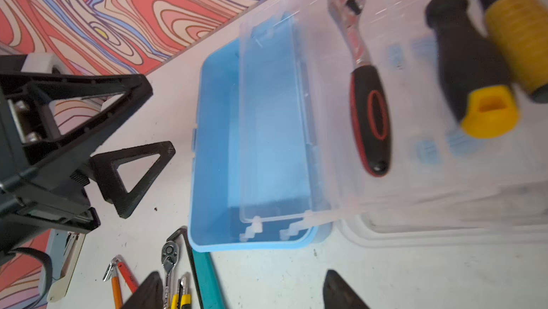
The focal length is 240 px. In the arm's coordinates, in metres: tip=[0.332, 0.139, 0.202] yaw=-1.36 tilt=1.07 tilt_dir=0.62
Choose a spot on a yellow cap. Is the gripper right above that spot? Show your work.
Yellow cap: pixel (491, 118)
Where the gripper would land: (350, 278)
Error right in the image ≈ 0.105 m
Error up in the image ≈ 0.064 m
Image right, in the arm's axes = (cos(yaw), sin(yaw)) = (cos(-1.36), sin(-1.36)) = (0.209, -0.978)
Image up, in the arm's axes = (-sin(yaw), cos(yaw)) = (0.978, 0.209)
Move = error right × image right + error up × image up = 0.105 × (0.209, -0.978) + 0.064 × (0.978, 0.209) = (0.085, -0.089) m
New position = tip + move = (0.332, 0.139) + (0.085, -0.089) = (0.417, 0.050) m
Length of the move = √(0.085² + (-0.089)²) = 0.123 m
Lined up (within 0.02 m)? 0.123 ≥ 0.02, so no
